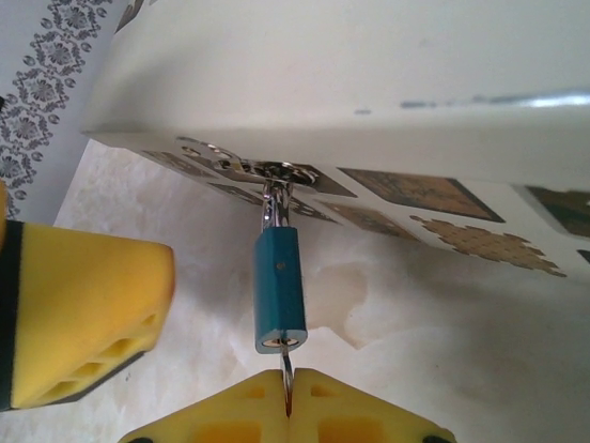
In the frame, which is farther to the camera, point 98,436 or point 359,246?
point 98,436

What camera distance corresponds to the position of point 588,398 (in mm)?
90

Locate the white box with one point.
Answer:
(389, 47)

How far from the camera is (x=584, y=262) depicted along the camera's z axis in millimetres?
83

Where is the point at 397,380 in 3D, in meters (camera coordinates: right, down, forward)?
(0.030, 0.047, 0.123)

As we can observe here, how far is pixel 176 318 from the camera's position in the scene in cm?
22.7

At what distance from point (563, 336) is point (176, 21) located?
131 mm

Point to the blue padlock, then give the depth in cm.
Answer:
(280, 291), 8.9 cm

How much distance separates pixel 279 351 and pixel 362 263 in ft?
0.20

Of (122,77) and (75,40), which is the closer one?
(122,77)

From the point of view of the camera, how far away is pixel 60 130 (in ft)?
2.00

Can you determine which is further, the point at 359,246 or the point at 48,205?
the point at 48,205

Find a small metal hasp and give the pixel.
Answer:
(261,170)

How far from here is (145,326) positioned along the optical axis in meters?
0.11

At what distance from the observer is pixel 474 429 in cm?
10.4

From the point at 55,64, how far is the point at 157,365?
1.824 feet

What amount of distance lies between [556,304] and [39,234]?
0.469 ft

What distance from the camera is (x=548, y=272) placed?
0.10m

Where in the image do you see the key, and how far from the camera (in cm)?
(285, 366), 8.8 cm

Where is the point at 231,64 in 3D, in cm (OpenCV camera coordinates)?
(-1.3, -3.3, 8.8)

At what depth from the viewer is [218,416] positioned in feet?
0.23
